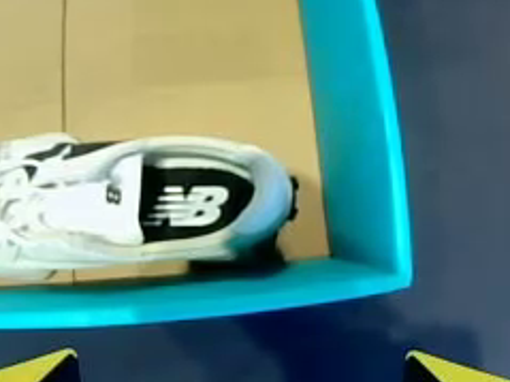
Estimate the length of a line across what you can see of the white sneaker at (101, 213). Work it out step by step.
Real size ≈ 7.3 cm
Edges: (100, 265), (104, 144)
Apparent size = √((104 - 100)² + (265 - 144)²) = 121 px
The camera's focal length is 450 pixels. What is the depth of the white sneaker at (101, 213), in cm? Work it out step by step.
Depth = focal length · real size / apparent size = 450 · 7.3 / 121 = 27.1 cm
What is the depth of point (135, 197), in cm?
25.0
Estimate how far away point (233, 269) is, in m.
0.339
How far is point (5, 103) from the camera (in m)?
0.349
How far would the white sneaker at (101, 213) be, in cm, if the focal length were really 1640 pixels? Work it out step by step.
Depth = focal length · real size / apparent size = 1640 · 7.3 / 121 = 98.9 cm
